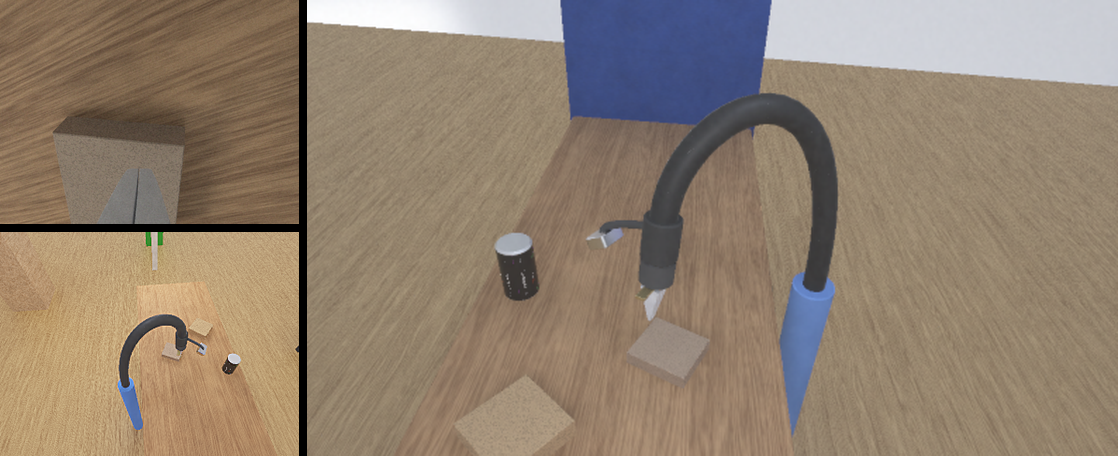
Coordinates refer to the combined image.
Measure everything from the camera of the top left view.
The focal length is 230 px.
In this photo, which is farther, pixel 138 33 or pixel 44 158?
pixel 44 158

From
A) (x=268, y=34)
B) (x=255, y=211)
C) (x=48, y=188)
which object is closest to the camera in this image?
(x=268, y=34)

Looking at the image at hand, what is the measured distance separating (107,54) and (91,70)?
0.058 ft

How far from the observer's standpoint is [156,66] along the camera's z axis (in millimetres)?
167

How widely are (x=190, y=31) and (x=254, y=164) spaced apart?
121 mm

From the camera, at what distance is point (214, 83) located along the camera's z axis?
6.57 inches

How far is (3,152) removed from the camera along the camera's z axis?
0.23 m

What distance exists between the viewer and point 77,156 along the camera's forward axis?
0.18 m

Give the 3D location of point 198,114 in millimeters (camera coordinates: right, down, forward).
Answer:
(38, 2, 180)

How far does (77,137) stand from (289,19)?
16.0 cm

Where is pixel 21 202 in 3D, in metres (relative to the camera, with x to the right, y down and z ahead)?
(-0.143, 0.101, 0.260)

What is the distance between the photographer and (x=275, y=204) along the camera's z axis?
0.690 feet

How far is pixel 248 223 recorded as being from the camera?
226 mm

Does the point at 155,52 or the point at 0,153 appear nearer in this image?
the point at 155,52

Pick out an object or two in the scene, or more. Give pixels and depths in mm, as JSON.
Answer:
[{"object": "box", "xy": [109, 156], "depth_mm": 176}]

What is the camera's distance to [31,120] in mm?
206

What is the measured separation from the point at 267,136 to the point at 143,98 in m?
0.10

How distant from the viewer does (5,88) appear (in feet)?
0.64
